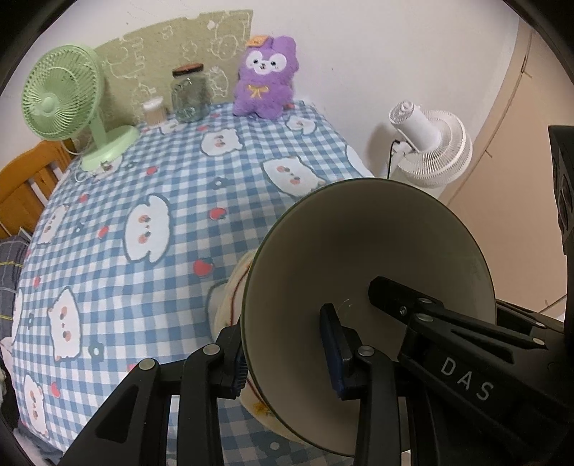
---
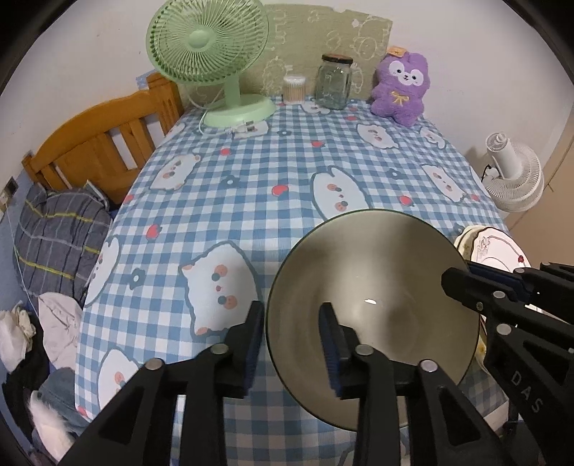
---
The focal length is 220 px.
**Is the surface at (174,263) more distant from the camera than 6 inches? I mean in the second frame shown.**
Yes.

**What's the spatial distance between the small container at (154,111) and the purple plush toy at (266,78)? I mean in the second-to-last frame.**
I'd say 10.5 inches.

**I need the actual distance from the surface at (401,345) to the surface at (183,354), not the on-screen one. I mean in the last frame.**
Roughly 7.6 inches in a straight line.

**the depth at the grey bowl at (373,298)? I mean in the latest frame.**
Maybe 5.7 inches.

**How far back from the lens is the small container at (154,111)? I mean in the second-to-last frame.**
Maybe 14.4 inches.

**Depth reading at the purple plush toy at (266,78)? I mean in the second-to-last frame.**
That's 14.3 inches.

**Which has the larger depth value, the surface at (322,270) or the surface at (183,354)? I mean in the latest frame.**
The surface at (183,354) sits farther back.

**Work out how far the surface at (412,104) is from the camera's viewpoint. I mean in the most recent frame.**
15.0 inches.

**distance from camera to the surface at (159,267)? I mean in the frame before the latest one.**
Roughly 8.8 inches.

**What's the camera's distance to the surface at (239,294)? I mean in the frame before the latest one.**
Roughly 6.4 inches from the viewpoint.

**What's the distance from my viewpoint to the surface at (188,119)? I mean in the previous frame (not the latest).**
I'd say 16.0 inches.

